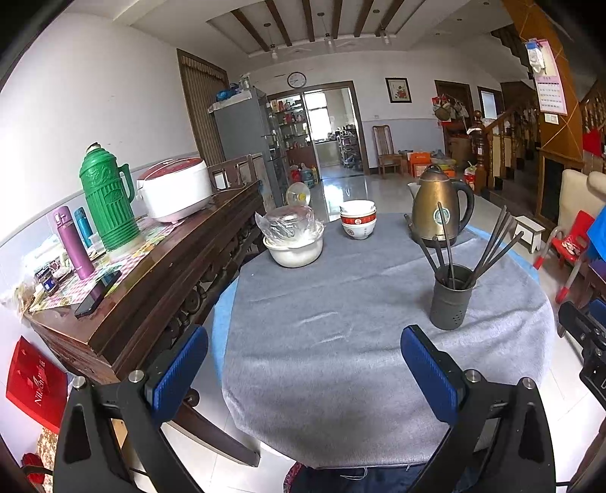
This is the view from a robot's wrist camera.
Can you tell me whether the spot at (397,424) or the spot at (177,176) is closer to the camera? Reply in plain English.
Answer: The spot at (397,424) is closer to the camera.
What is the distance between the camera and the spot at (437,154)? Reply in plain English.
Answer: I'd estimate 381.7 cm.
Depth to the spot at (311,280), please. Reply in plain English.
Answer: 60.7 cm or so.
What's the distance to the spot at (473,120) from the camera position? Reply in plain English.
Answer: It's about 345.3 cm away.
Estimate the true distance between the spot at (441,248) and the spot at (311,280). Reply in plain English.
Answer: The distance is about 40.0 cm.
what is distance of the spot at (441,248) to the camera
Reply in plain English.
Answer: Close to 60.2 cm.
